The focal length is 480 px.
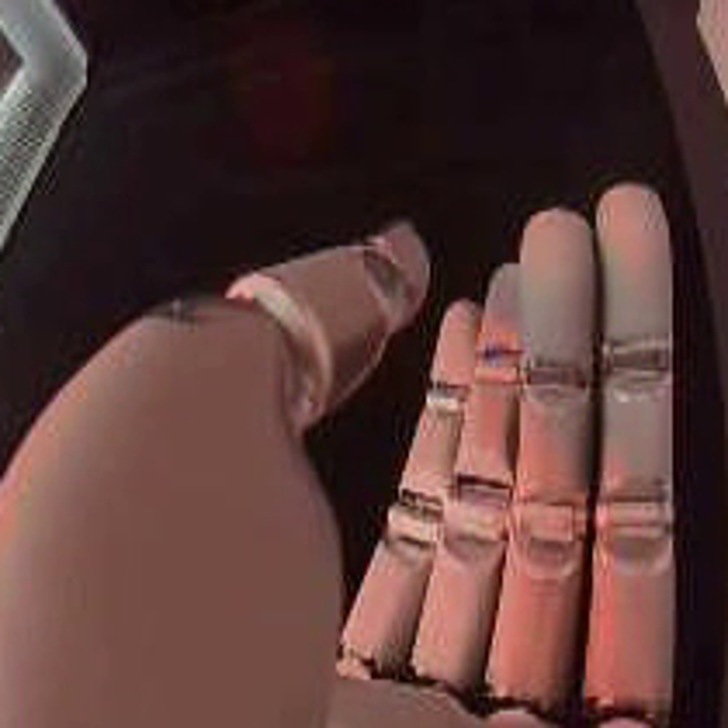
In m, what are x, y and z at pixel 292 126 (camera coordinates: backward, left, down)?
(-0.946, 0.145, -0.408)

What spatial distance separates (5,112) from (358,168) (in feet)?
4.381

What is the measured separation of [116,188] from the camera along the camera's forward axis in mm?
1085

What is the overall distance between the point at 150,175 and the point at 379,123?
583 millimetres

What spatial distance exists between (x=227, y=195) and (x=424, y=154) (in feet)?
1.345

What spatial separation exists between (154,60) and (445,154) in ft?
3.503

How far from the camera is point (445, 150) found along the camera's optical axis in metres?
0.803

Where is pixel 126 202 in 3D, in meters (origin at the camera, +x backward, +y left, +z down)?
(-1.044, 0.583, -0.331)

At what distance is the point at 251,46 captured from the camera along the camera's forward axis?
44.20 inches

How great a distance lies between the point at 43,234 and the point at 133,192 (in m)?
0.372

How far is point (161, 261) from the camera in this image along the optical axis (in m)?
0.919

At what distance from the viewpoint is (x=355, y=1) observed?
105.7 centimetres

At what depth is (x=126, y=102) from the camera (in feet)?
4.123

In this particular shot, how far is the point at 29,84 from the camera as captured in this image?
1.290 meters

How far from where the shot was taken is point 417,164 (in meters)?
0.808

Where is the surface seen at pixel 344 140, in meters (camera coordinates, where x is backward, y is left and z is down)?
(-0.885, 0.033, -0.353)

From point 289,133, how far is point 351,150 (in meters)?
0.163

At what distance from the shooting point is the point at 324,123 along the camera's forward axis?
0.921 meters
